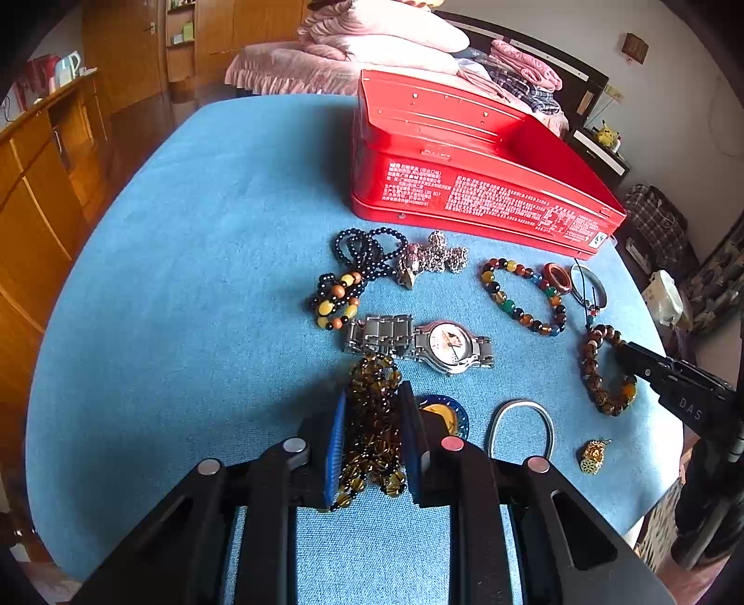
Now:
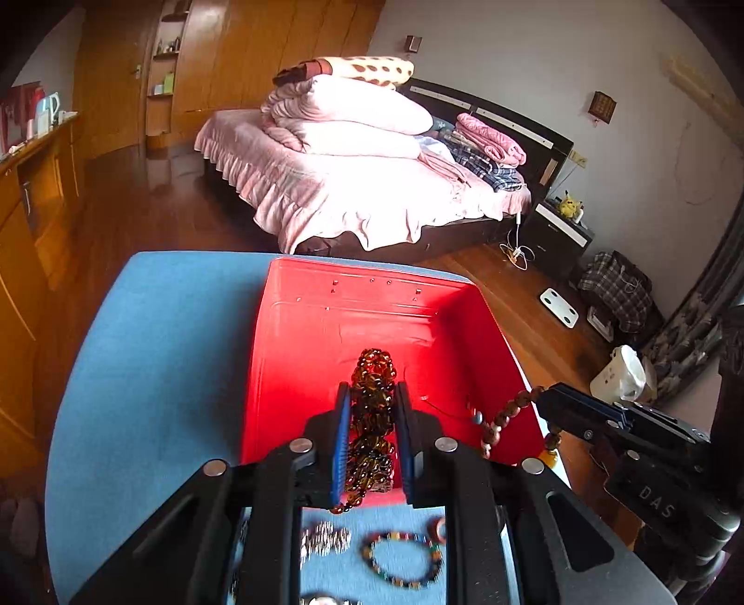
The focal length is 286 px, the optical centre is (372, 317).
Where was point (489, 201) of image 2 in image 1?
hidden
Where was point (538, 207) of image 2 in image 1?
[576, 134]
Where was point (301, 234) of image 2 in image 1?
hidden
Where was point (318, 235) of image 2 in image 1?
hidden
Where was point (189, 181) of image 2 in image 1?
hidden
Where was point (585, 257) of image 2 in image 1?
[623, 186]
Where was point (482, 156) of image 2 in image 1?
[519, 78]
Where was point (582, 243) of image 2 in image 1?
[620, 172]
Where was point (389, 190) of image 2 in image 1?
hidden
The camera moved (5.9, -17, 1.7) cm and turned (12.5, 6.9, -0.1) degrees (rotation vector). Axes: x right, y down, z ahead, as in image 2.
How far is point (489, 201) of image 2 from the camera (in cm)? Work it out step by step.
In image 1: hidden, so can't triangulate
Estimated depth ≈ 146.6 cm
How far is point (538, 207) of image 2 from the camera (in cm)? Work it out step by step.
In image 1: (576, 134)
Lens distortion: too large to triangulate
Estimated depth ≈ 171.3 cm
